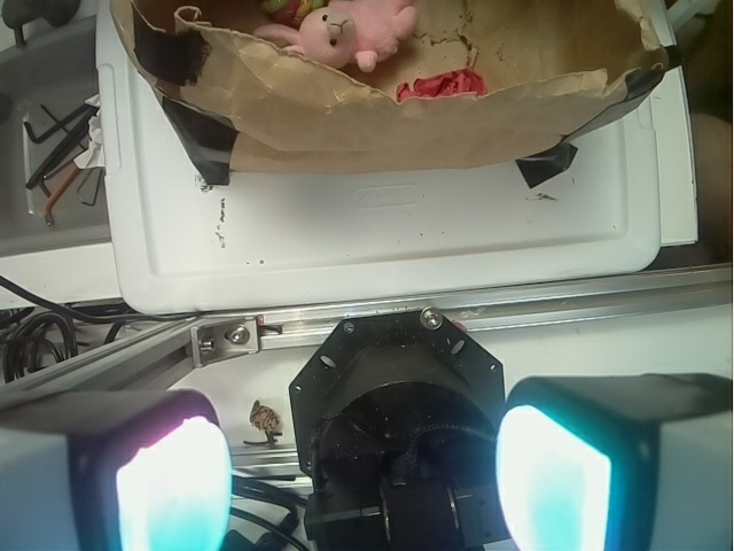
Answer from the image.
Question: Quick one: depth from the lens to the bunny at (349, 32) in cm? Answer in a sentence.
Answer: From the lens, the bunny at (349, 32) is about 23 centimeters away.

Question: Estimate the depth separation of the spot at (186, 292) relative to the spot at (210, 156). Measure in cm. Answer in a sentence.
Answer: The depth offset of the spot at (186, 292) relative to the spot at (210, 156) is 6 centimeters.

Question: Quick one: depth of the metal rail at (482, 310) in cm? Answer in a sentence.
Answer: The metal rail at (482, 310) has a depth from the camera of 29 centimeters.

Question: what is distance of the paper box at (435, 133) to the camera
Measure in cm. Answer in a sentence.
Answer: The z-distance from the camera to the paper box at (435, 133) is 17 centimeters.

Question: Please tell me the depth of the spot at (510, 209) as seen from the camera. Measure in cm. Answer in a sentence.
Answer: The spot at (510, 209) lies at roughly 29 centimeters from the camera.

